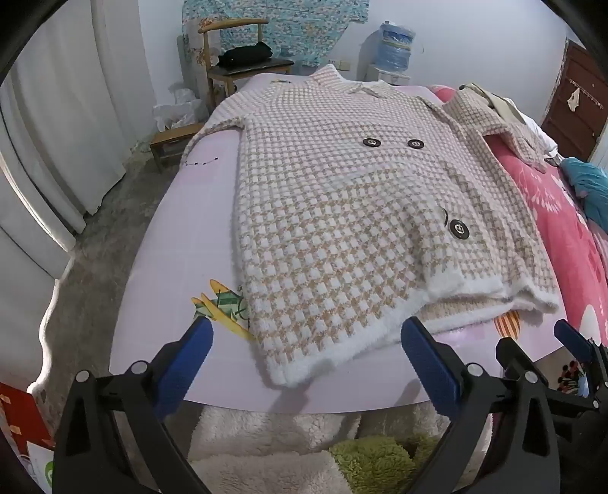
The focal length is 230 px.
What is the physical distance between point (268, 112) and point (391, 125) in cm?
22.6

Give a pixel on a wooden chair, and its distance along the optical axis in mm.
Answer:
(243, 68), 848 mm

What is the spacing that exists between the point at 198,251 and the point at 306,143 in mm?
218

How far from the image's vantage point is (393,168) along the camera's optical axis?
262 millimetres

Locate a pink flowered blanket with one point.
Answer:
[562, 228]

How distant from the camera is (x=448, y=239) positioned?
18.8 cm

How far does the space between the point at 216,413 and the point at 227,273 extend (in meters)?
0.13

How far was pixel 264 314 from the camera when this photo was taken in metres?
0.18

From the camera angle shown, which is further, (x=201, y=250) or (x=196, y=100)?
(x=196, y=100)

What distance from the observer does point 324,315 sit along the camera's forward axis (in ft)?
0.58

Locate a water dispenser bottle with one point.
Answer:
[395,46]

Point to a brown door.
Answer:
[578, 103]

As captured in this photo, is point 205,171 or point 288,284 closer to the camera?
point 288,284

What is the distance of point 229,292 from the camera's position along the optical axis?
20.6cm

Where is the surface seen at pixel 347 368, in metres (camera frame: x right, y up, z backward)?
(0.035, -0.090, -0.171)

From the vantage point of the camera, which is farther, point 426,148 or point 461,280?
point 426,148

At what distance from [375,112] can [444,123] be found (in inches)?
7.08

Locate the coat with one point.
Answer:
[342, 213]

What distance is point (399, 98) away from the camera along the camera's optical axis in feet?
1.52

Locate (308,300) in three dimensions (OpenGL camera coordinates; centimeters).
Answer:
(0.4, -3.4, -18.4)

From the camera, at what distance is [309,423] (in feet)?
0.50

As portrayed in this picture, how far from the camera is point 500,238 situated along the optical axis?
0.23 meters
